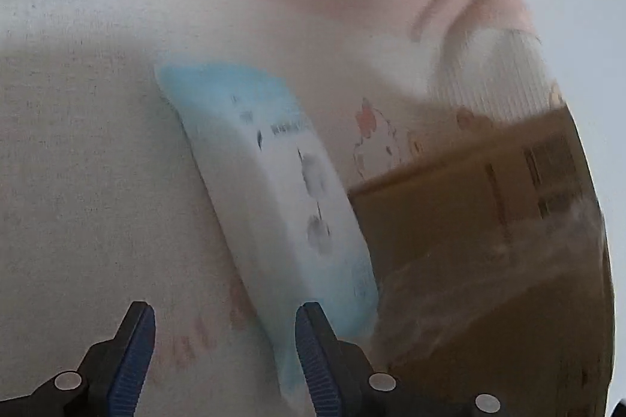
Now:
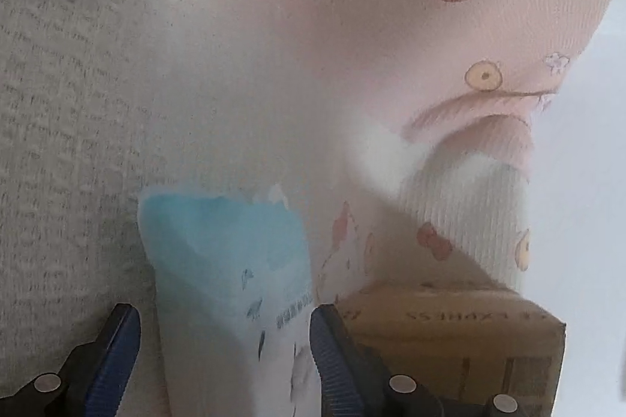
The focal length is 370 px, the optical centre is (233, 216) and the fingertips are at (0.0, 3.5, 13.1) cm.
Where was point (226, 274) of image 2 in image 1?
[219, 97]
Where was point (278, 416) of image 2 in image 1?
[300, 204]
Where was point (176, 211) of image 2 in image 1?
[182, 73]
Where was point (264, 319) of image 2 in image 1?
[258, 124]
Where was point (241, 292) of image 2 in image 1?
[233, 106]
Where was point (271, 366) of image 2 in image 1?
[277, 161]
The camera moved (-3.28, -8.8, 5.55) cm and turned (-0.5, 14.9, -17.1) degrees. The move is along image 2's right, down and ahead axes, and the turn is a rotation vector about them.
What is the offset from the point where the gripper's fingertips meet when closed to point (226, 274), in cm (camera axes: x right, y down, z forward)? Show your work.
In image 1: (219, 97)
Lens distortion: small
Without the rotation = (219, 97) rotated by (0.5, -14.9, 17.1) degrees = (159, 76)
Disparity in y = 76 - 274 = -198 px
Pixels from centre = 76 - 216 = -140 px
Depth = (focal length × move down - pixels from centre × move ahead) / disparity = (370 × (-8.8) - (-140) × 5.55) / (-198) = (-3256 - (-777)) / (-198) = -2479 / (-198) = 12.5 cm
Right of the camera = (x - centre x) × depth / focal length = (226 - 233) × 12.5 / 370 = -0.2 cm
Down from the camera = (y - centre y) × depth / focal length = (274 - 216) × 12.5 / 370 = 2.0 cm
Offset = (right, down, depth) - fingertips = (-0.2, 2.0, 12.5) - (0.0, 3.5, 13.1) = (-0.2, -1.5, -0.6) cm
Between the fingers? maybe
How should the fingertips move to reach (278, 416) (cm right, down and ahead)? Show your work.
In image 1: (300, 204)
Lens distortion: too large to triangulate
Depth by eye ≈ 13.6 cm
Right of the camera ≈ 1.9 cm
Down from the camera ≈ 8.3 cm
Offset = (right, down, depth) - fingertips = (1.9, 8.3, 13.6) - (0.0, 3.5, 13.1) = (1.9, 4.8, 0.5) cm
Between the fingers? no
